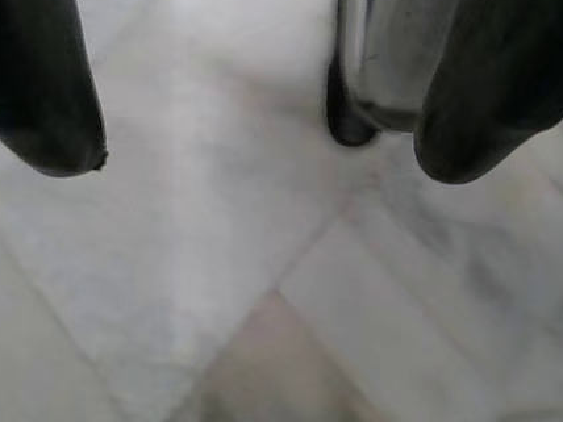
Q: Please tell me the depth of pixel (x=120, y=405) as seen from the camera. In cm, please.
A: roughly 57.3 centimeters
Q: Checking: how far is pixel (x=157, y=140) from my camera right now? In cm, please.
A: roughly 57.8 centimeters
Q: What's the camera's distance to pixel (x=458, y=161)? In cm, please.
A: roughly 9.7 centimeters
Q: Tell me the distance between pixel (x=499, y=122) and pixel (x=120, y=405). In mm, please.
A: roughly 583 millimeters
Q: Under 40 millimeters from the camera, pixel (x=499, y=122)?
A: no
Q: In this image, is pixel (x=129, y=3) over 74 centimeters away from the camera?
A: no
